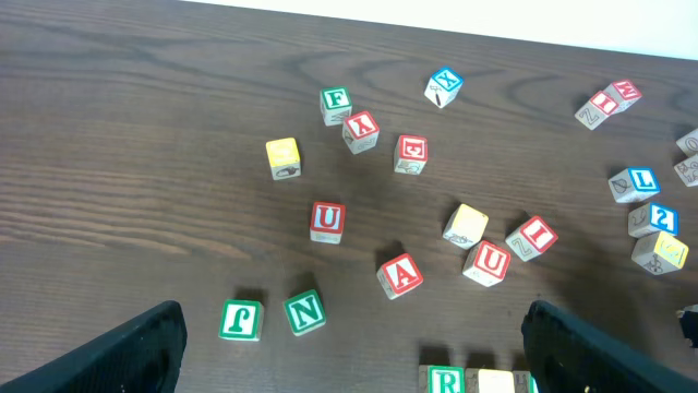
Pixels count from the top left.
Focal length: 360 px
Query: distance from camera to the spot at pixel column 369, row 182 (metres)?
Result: Roughly 0.390m.
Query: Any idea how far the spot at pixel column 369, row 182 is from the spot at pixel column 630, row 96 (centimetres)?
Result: Roughly 35.7cm.
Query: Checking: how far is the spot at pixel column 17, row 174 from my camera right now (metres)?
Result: Roughly 0.356m.
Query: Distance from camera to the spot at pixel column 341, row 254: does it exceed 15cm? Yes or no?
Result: Yes.
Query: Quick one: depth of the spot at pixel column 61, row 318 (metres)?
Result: Roughly 0.305m.
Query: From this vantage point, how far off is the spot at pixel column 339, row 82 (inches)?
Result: Roughly 17.6in.
